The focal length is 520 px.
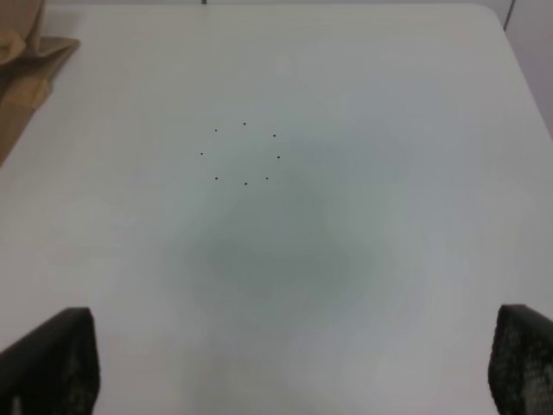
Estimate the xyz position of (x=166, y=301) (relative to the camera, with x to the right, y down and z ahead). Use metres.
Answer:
(-0.088, 0.073, 0.417)

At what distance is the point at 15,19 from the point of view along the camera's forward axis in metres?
0.553

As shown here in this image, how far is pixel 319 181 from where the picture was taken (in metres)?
0.503

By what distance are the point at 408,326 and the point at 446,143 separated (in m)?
0.217

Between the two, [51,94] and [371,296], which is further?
[51,94]

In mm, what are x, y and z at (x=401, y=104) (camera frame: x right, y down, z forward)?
(134, -114, 578)

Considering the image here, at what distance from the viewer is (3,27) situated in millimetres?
543

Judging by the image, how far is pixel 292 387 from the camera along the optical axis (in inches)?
14.81

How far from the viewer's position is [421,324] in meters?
0.410

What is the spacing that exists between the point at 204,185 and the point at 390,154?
188mm

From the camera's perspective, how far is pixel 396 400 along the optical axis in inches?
14.66

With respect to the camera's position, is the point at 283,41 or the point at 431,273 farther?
the point at 283,41

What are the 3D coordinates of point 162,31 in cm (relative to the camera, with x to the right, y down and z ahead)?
(-14.2, -21.7, 65.2)

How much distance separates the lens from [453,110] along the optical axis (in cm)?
57.4

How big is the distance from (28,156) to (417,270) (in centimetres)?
37.8

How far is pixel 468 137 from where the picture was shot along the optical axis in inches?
21.54

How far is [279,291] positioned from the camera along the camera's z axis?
42.5 centimetres

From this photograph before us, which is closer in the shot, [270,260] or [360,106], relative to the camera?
[270,260]

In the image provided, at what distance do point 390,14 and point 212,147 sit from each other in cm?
32.9

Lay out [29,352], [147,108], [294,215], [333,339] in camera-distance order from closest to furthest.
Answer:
[29,352] → [333,339] → [294,215] → [147,108]

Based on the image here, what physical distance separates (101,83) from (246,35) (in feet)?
0.608

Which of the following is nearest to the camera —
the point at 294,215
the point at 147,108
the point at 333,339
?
the point at 333,339

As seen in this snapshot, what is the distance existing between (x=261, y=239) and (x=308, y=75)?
0.238 metres
